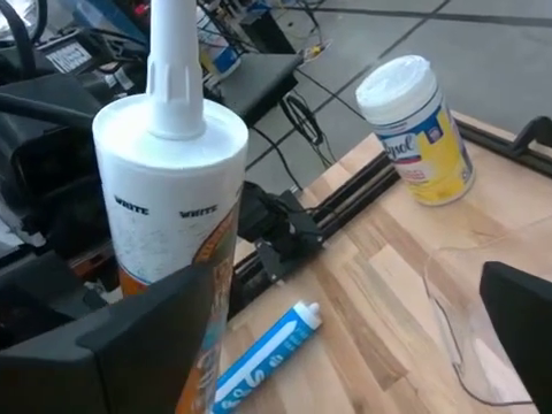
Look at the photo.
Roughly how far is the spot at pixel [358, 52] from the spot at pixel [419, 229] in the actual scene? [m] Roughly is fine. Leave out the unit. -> 3.22
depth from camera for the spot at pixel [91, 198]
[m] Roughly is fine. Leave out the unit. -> 0.21
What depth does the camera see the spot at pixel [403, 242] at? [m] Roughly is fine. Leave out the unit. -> 0.57
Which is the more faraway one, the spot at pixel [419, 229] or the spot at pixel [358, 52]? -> spot at pixel [358, 52]
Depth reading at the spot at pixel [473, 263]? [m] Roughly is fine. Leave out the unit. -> 0.48
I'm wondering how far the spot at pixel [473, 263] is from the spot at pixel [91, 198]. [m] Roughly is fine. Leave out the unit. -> 0.46
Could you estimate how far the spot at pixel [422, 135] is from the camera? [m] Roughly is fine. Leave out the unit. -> 0.49
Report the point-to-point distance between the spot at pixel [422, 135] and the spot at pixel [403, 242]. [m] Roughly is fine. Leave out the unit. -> 0.18
